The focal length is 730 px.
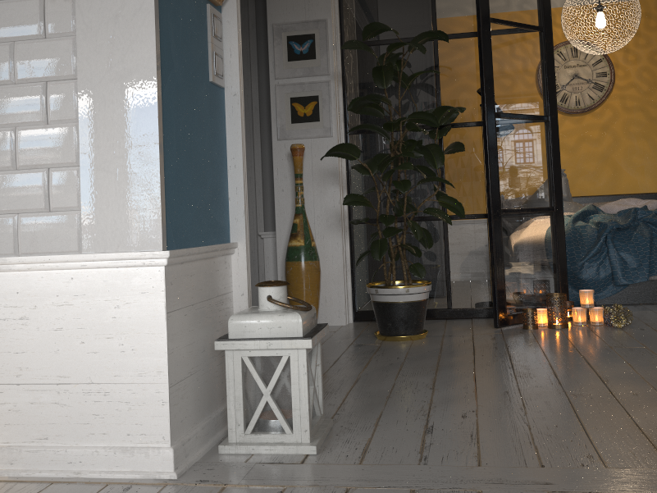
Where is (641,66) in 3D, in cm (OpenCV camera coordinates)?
(299, -171, 678)

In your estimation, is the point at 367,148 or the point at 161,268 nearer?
the point at 161,268

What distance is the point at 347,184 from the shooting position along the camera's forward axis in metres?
4.67

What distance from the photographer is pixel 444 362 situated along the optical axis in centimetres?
328

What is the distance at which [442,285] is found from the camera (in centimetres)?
459

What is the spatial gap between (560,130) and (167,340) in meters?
5.81

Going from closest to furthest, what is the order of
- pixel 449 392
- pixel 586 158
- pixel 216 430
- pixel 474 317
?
pixel 216 430 → pixel 449 392 → pixel 474 317 → pixel 586 158

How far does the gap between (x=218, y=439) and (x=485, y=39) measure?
2.78m

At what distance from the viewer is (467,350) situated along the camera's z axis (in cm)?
355

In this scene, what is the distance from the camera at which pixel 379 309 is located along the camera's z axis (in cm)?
392

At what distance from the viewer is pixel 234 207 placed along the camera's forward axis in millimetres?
2500

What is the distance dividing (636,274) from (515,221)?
108 centimetres

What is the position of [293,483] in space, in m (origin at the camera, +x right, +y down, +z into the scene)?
(-0.09, 0.59, 1.88)

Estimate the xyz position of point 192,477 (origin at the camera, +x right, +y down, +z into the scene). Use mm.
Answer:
(-354, 599, 1956)

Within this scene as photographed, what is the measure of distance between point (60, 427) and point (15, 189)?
0.66 metres

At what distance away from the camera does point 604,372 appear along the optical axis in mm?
2932

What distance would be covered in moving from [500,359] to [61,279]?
201cm

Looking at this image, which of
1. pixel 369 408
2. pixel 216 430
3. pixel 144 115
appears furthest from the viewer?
pixel 369 408

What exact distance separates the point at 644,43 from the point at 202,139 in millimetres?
5868

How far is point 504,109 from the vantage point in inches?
163

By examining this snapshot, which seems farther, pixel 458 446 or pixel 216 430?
pixel 216 430

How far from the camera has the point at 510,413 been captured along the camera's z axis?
2.43m

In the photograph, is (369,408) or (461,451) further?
(369,408)
